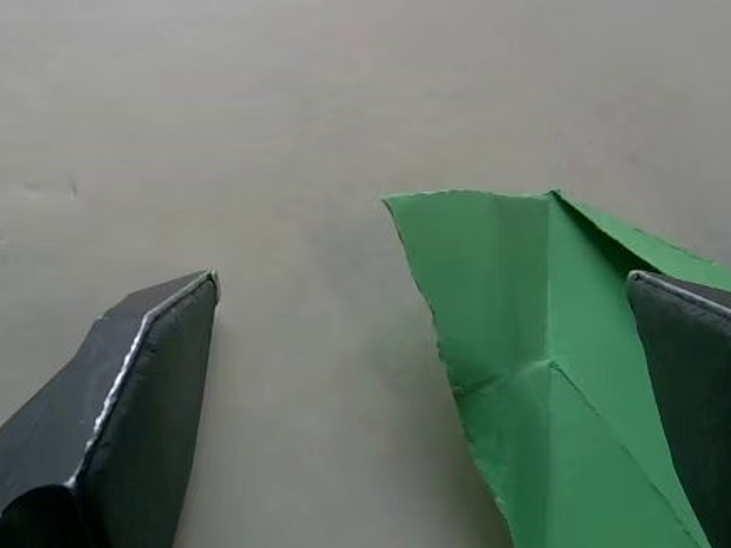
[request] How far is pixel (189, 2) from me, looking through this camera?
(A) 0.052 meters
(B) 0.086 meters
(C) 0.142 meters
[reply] (C) 0.142 meters
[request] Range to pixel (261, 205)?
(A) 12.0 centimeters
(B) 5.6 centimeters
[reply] (A) 12.0 centimeters
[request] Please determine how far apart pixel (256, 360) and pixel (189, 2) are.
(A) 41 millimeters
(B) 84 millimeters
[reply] (B) 84 millimeters
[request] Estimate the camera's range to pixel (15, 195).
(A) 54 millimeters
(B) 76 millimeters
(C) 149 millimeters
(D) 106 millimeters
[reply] (D) 106 millimeters
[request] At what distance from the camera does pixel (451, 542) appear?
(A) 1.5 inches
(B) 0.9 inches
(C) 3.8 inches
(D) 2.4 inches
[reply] (C) 3.8 inches
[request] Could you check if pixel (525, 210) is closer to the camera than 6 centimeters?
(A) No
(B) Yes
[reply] (A) No
